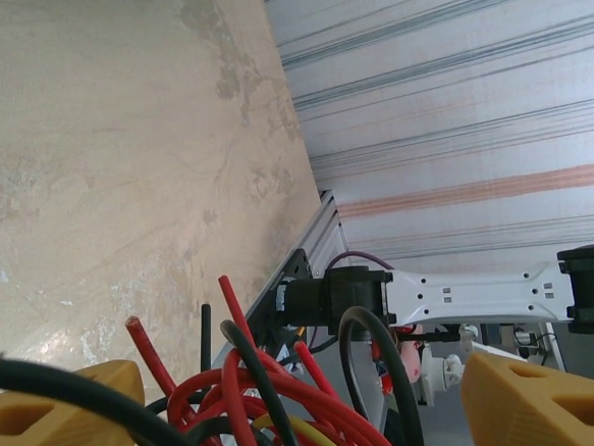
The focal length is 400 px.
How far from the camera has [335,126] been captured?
73.7 centimetres

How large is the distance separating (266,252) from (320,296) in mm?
93

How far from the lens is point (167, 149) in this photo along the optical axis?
378mm

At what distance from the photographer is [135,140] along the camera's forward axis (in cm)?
34.1

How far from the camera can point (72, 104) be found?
0.290 metres

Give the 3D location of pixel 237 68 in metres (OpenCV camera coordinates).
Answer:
(-0.077, -0.200, 0.518)

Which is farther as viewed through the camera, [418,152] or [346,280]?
[418,152]

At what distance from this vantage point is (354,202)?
794mm

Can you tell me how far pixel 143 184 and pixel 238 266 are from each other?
162 millimetres

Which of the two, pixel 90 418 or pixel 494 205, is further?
pixel 494 205

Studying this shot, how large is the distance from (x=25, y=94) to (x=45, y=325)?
0.152m

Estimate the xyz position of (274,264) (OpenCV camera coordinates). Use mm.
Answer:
(-31, 57, 546)

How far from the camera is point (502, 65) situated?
617mm

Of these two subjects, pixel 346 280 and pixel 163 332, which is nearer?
pixel 163 332

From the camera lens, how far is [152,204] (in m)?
0.351

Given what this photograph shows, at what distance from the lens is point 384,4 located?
0.629 m

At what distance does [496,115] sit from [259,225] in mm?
437

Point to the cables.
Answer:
[309,403]
